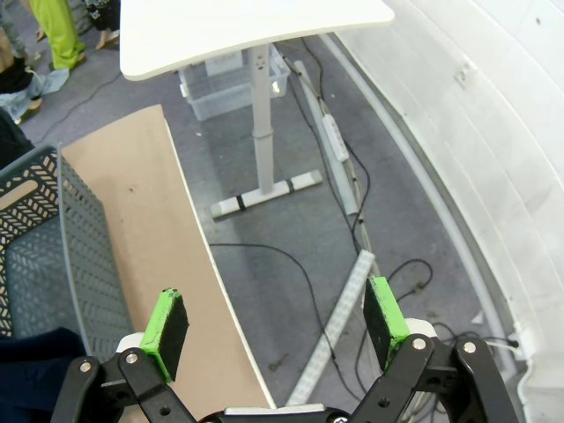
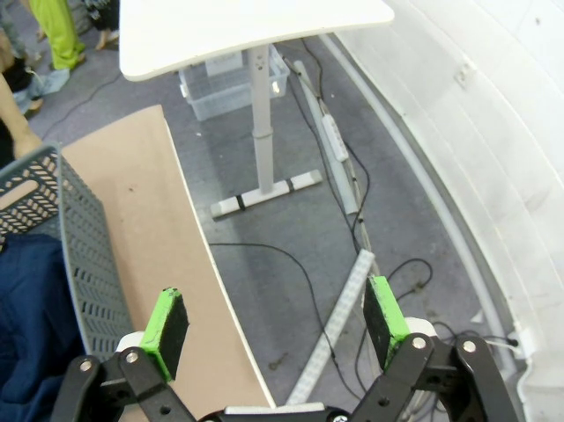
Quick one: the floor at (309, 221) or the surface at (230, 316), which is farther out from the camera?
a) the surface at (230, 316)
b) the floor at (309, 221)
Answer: b) the floor at (309, 221)
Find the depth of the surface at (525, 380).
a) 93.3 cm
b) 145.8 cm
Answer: a) 93.3 cm
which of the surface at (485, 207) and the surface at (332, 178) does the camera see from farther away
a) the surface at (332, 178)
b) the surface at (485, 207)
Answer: a) the surface at (332, 178)
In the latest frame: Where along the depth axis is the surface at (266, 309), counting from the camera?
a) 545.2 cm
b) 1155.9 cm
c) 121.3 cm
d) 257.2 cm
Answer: c) 121.3 cm
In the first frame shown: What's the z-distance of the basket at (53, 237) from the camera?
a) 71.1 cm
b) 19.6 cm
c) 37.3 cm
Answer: c) 37.3 cm
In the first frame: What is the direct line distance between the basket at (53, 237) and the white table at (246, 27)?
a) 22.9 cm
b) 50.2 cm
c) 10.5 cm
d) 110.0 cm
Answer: b) 50.2 cm
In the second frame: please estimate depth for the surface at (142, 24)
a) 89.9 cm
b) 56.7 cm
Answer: b) 56.7 cm
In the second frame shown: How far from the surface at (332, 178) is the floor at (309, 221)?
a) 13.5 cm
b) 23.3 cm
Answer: b) 23.3 cm
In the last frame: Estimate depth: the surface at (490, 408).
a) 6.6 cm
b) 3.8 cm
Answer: a) 6.6 cm
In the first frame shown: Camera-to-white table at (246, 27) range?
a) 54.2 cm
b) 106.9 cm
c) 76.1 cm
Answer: a) 54.2 cm
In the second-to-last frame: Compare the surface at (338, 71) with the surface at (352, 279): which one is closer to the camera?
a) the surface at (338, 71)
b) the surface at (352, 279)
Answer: b) the surface at (352, 279)
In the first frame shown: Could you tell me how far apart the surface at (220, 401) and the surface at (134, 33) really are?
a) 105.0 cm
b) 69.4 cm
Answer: b) 69.4 cm
